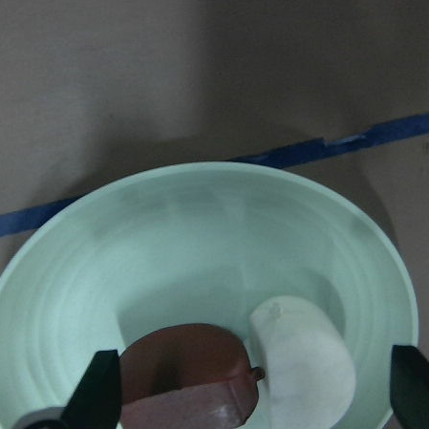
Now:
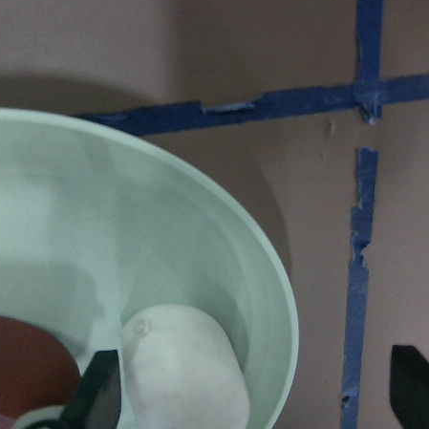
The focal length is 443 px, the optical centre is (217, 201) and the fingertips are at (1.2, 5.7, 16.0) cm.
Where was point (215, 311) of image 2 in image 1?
[326, 303]
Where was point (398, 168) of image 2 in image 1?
out of view
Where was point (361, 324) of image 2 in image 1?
out of view
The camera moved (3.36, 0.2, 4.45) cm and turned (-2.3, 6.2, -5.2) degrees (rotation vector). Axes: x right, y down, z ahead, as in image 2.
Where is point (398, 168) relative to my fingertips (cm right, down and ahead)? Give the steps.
Match in image 1: out of view, so can't triangulate
Depth ≈ 17.9 cm
Right of the camera = (x - centre x) * depth / focal length = (398 - 217) * 17.9 / 443 = 7.3 cm
Down from the camera = (y - centre y) * depth / focal length = (168 - 201) * 17.9 / 443 = -1.3 cm
Offset = (right, down, depth) - fingertips = (7.3, -1.3, 17.9) - (1.2, 5.7, 16.0) = (6.1, -7.0, 1.9) cm
Between the fingers? no
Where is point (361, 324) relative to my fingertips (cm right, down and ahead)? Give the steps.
Match in image 1: out of view, so can't triangulate
Depth ≈ 21.0 cm
Right of the camera = (x - centre x) * depth / focal length = (361 - 217) * 21.0 / 443 = 6.8 cm
Down from the camera = (y - centre y) * depth / focal length = (324 - 201) * 21.0 / 443 = 5.8 cm
Offset = (right, down, depth) - fingertips = (6.8, 5.8, 21.0) - (1.2, 5.7, 16.0) = (5.6, 0.1, 5.0) cm
Between the fingers? no
